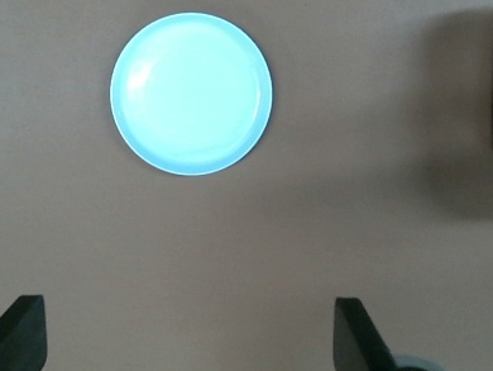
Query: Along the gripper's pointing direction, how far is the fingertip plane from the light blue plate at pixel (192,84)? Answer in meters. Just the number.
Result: 0.418
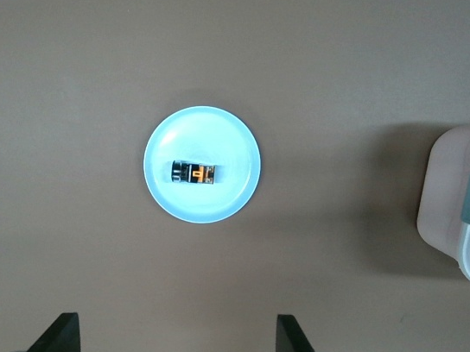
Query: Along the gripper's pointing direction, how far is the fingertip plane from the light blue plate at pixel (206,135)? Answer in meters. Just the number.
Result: 0.383
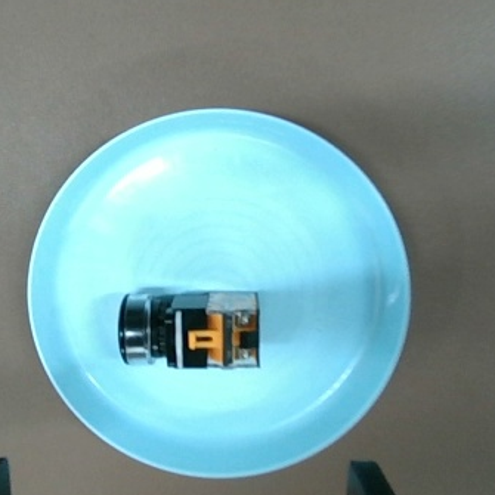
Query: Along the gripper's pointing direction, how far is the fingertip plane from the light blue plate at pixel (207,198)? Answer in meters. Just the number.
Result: 0.122
